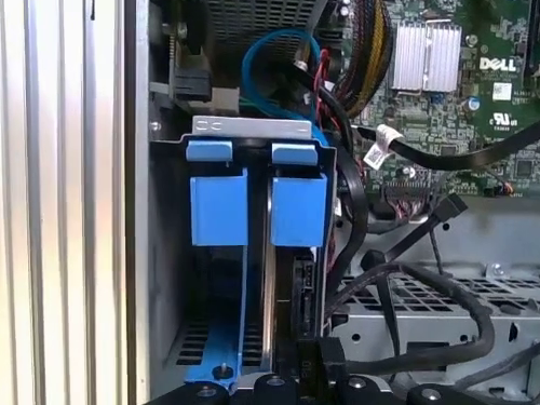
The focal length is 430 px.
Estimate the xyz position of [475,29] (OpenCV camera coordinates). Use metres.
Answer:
(0.140, -0.118, 0.293)

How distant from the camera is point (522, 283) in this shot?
303mm

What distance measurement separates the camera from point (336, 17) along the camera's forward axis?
28.5cm

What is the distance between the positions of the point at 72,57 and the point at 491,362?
0.330 metres

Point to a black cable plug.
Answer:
(319,358)

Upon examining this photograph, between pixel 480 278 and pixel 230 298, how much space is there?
0.187 metres

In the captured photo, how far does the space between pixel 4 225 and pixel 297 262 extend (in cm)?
24.5

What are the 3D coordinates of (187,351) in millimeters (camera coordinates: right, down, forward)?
(-44, 80, 224)

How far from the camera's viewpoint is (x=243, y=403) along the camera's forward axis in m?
0.111

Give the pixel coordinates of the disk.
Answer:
(301, 283)

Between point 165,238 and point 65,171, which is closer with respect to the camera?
point 165,238

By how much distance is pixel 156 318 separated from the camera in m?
0.185

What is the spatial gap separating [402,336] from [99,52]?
272 millimetres

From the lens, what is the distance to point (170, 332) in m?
0.218

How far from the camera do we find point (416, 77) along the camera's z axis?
287mm

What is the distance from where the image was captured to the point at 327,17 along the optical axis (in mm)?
284

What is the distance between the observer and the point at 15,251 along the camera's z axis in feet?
1.013

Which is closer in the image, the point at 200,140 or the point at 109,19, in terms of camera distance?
the point at 200,140

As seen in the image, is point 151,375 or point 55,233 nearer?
point 151,375
